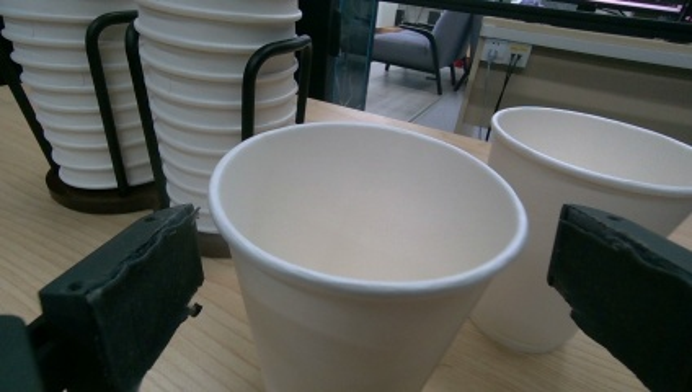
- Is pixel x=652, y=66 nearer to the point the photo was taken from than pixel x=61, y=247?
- no
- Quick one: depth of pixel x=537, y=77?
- Approximately 136.9 centimetres.
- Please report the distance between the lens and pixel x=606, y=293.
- About 7.2 centimetres.
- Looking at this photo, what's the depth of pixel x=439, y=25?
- Depth: 323.0 centimetres.
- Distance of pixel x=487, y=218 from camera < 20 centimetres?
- yes
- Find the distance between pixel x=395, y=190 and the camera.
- Somewhere near 13.8 centimetres.
